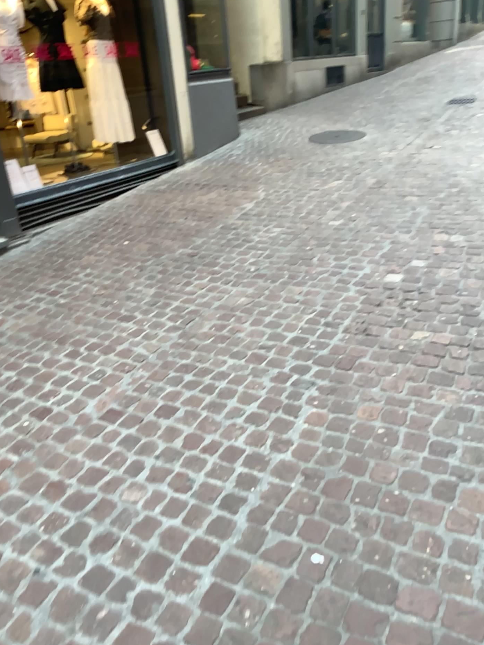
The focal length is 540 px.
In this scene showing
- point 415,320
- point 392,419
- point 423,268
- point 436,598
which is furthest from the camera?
point 423,268

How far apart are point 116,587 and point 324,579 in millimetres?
614

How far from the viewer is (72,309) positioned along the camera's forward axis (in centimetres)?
343

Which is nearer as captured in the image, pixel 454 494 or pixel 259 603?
pixel 259 603

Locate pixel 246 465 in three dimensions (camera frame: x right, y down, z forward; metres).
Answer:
(0.02, 0.53, 2.03)

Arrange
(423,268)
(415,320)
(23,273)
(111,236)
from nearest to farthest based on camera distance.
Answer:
1. (415,320)
2. (423,268)
3. (23,273)
4. (111,236)

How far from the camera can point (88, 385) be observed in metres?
2.64

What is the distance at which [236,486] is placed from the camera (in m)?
1.94

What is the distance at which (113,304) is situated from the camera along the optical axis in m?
3.43

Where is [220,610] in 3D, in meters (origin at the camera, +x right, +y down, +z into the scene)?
(-0.06, 0.80, 1.52)

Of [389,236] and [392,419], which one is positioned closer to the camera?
[392,419]

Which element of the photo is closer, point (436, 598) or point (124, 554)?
point (436, 598)

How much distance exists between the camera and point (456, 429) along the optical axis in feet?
6.72

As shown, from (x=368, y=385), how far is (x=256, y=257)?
67.1 inches

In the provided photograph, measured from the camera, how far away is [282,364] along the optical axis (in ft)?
8.56

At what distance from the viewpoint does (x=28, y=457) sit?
222 cm

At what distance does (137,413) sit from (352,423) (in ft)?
3.05

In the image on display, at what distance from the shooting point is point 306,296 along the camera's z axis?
322cm

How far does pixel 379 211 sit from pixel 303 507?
3.07 m

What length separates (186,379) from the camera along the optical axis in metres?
2.59

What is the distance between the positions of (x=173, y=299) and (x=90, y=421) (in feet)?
3.92

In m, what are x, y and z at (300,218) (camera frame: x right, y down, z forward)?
(0.48, -0.85, 4.44)

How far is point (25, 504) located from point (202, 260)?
90.4 inches
